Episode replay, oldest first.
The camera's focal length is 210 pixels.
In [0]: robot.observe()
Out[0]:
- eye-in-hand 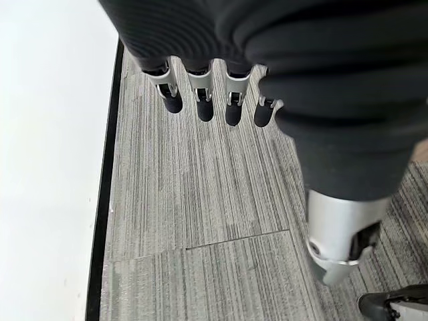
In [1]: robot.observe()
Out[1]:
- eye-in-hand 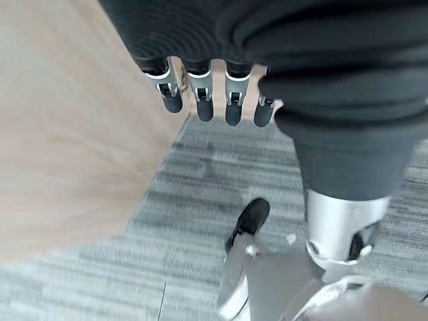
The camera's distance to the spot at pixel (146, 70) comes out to 10.7 centimetres.
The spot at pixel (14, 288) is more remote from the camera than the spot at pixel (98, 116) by 29.9 centimetres.
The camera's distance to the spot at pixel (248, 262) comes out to 28.6 centimetres.
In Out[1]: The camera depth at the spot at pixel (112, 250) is 58.8 centimetres.
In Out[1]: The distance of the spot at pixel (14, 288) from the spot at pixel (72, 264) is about 19.0 centimetres.
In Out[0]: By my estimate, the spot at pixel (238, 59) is 7.8 centimetres from the camera.
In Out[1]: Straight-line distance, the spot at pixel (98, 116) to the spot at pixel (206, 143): 35.2 centimetres.
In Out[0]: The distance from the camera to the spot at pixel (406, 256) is 39.7 centimetres.
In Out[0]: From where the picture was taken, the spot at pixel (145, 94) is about 92.8 centimetres away.
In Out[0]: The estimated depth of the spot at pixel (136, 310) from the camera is 58.3 centimetres.
